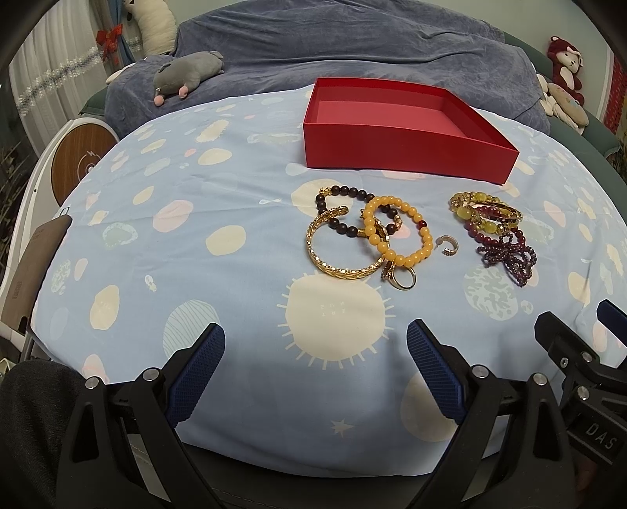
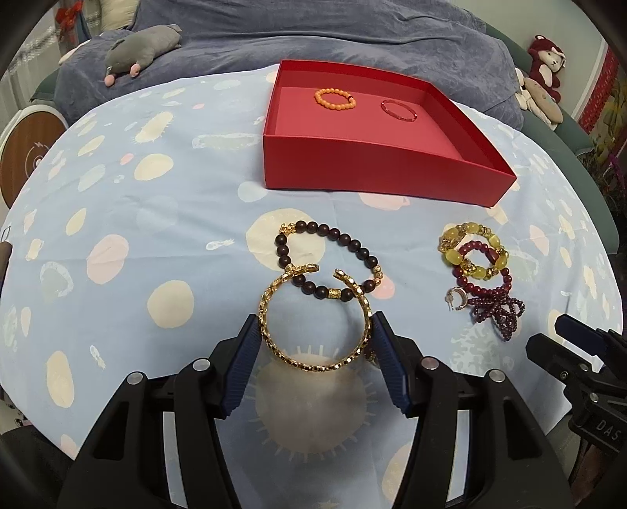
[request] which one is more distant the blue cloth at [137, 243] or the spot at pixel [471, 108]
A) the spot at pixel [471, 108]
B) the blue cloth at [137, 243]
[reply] A) the spot at pixel [471, 108]
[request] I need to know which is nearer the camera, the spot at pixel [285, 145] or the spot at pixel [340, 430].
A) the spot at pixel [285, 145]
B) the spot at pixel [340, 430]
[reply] B) the spot at pixel [340, 430]
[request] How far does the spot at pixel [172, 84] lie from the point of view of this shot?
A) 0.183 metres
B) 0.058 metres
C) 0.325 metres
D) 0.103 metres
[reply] C) 0.325 metres
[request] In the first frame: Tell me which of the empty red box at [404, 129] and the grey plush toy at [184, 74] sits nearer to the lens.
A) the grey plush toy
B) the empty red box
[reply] B) the empty red box
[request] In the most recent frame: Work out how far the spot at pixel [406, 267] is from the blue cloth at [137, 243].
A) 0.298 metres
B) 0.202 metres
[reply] B) 0.202 metres
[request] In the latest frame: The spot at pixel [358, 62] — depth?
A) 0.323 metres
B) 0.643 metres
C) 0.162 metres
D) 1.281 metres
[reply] B) 0.643 metres
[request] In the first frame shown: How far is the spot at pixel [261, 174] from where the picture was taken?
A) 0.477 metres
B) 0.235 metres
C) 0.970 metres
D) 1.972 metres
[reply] B) 0.235 metres
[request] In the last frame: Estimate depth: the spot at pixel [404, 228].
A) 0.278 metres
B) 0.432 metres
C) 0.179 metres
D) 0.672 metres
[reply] C) 0.179 metres
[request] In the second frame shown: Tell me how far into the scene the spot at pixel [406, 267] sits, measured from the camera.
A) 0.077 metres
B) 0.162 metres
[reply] B) 0.162 metres
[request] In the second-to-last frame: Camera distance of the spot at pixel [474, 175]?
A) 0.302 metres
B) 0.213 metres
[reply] B) 0.213 metres
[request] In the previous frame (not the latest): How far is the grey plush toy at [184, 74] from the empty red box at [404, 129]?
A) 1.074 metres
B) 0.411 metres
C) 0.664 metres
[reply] A) 1.074 metres
